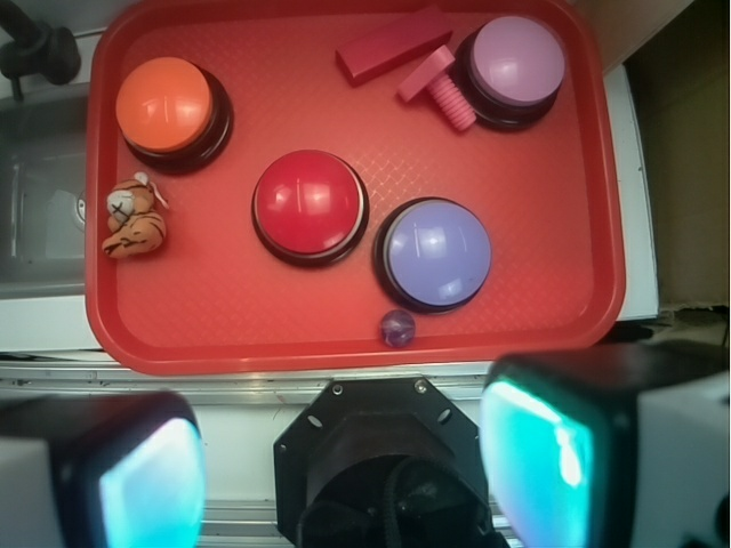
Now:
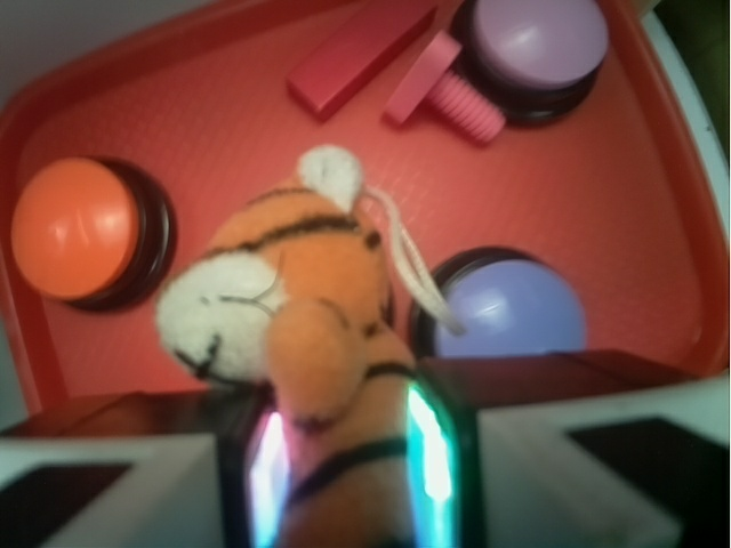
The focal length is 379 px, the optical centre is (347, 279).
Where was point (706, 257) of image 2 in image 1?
[602, 255]
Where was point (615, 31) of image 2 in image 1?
[580, 80]
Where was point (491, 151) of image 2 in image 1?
[464, 138]
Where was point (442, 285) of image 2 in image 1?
[401, 213]
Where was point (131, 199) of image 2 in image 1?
[211, 99]
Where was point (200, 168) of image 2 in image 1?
[259, 94]
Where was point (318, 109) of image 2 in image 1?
[352, 76]
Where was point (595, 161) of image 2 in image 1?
[536, 166]
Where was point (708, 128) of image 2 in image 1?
[640, 168]
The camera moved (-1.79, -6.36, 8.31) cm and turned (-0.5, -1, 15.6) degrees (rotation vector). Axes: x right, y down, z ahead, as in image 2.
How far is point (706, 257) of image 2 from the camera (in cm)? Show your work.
Match in image 1: (602, 255)
Lens distortion: too large to triangulate
Estimated depth ≈ 20.4 cm
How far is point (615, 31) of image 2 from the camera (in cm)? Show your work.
Match in image 1: (580, 80)
Lens distortion: too large to triangulate
Estimated depth ≈ 21.4 cm
